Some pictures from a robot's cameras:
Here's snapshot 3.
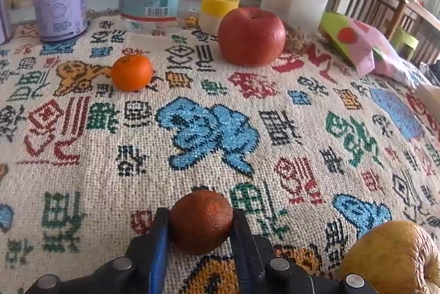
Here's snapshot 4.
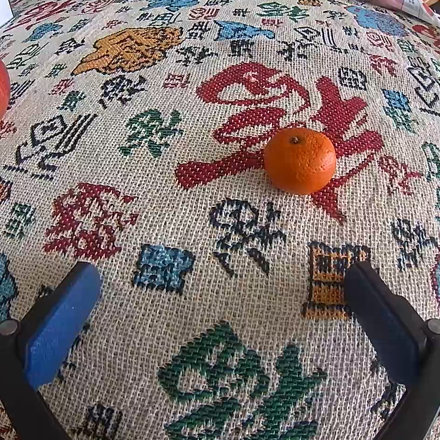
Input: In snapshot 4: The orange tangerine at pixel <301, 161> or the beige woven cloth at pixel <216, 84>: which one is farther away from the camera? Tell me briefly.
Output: The farther one is the beige woven cloth.
